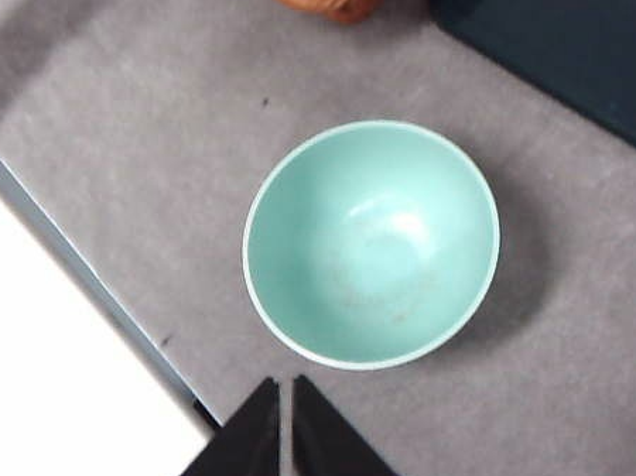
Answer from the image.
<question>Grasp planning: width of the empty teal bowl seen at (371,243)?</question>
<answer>0.119 metres</answer>
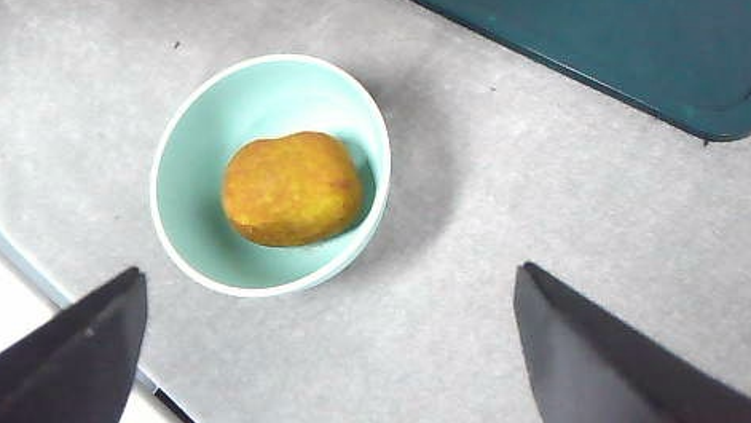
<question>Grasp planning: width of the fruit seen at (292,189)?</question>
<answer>0.070 metres</answer>
